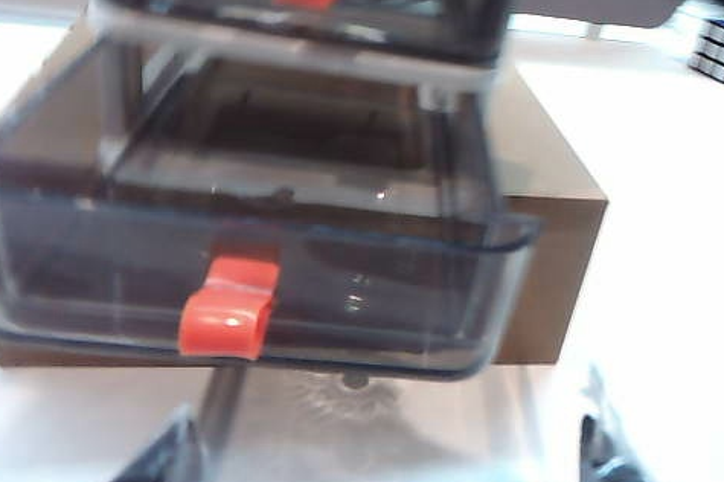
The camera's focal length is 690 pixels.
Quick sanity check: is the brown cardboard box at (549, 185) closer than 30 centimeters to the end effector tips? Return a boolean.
true

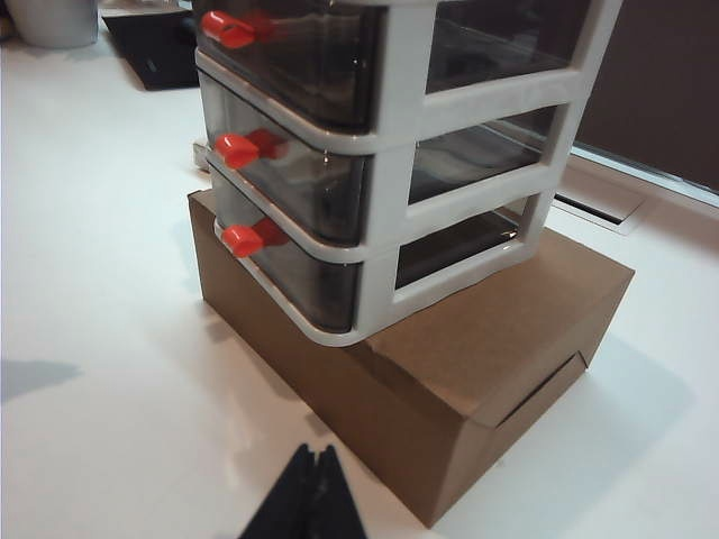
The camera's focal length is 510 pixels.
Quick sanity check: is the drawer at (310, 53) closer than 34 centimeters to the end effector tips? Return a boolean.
true

